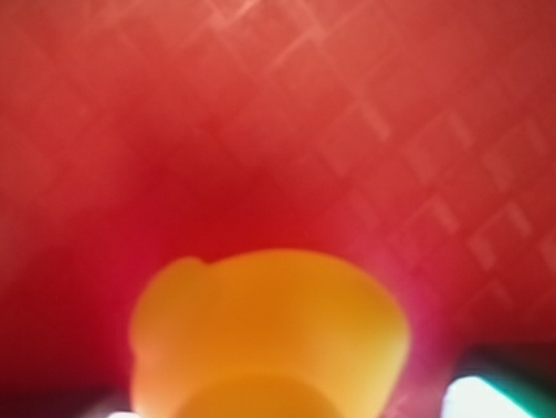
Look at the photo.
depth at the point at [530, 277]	6.9cm
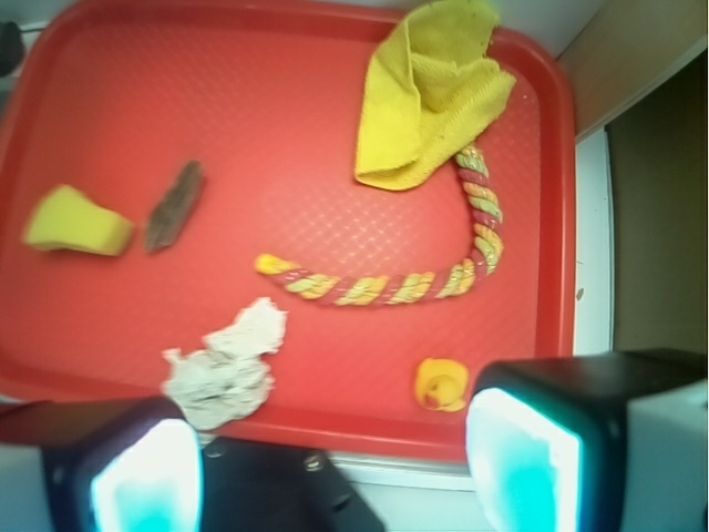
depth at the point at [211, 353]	22.4cm
